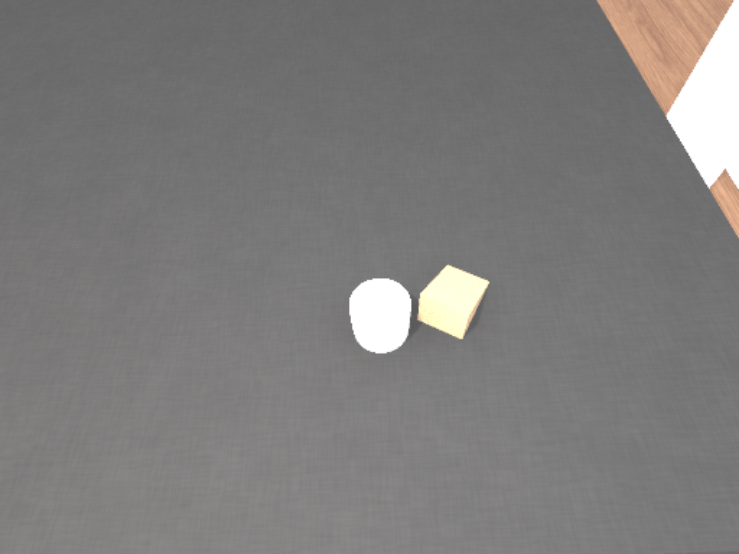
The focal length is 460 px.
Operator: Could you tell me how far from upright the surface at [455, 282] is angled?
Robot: 57 degrees
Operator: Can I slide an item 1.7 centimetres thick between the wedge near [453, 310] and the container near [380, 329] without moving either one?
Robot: nope
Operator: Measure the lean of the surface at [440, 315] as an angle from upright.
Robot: 0 degrees
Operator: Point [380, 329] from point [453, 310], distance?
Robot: 7.1 centimetres
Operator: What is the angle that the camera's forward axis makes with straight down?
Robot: 34 degrees
